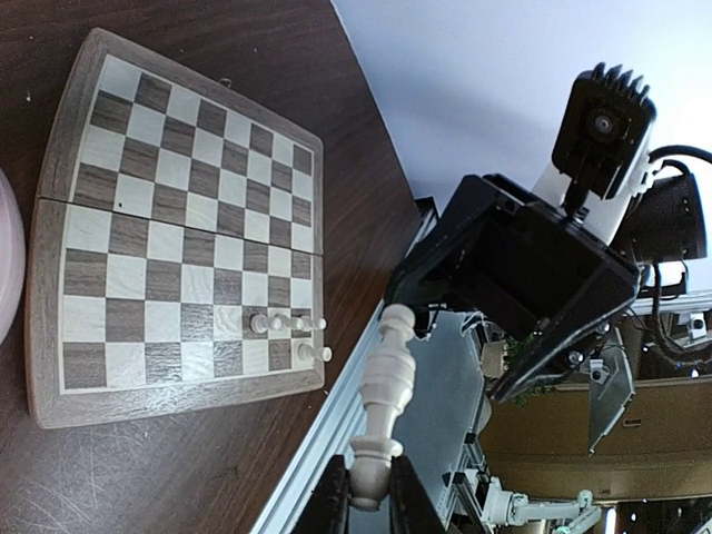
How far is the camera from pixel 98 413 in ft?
0.627

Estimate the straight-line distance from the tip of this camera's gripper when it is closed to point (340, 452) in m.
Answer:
0.383

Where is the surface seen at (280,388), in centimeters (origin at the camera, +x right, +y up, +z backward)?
(-8.1, -10.5, -33.7)

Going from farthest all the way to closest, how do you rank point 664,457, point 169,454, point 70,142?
point 664,457 > point 169,454 > point 70,142

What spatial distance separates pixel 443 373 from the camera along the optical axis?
0.748 meters

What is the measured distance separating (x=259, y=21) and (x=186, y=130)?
222mm

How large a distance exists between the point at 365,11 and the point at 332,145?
11.47 inches

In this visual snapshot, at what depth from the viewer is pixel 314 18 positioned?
0.470m

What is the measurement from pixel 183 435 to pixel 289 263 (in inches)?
7.52

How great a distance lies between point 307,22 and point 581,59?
17.22 inches

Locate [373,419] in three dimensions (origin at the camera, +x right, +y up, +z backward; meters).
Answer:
(0.002, -0.040, -0.101)

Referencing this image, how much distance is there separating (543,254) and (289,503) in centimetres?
36.0

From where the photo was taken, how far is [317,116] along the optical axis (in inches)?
18.26

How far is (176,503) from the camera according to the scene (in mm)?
246

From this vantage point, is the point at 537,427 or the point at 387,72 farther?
the point at 537,427

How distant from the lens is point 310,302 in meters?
0.388

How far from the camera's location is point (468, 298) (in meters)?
0.206

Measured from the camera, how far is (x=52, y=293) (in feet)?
0.575

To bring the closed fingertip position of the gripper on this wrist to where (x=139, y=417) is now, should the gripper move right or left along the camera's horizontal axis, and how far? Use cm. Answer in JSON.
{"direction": "left", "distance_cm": 15.9}

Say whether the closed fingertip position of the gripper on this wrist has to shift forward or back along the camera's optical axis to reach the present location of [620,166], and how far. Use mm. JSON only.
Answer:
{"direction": "forward", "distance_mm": 33}

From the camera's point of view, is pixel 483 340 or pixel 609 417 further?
pixel 483 340

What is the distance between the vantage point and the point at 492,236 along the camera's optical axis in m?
0.192

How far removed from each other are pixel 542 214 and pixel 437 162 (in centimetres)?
56.3

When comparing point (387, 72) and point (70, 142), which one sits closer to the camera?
point (70, 142)

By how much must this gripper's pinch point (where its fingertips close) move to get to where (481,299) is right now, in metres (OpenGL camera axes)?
(0.063, 0.040, -0.109)

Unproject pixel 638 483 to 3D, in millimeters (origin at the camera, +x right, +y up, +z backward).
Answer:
(1773, -1343, -1746)

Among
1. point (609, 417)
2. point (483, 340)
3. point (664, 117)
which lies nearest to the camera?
point (664, 117)
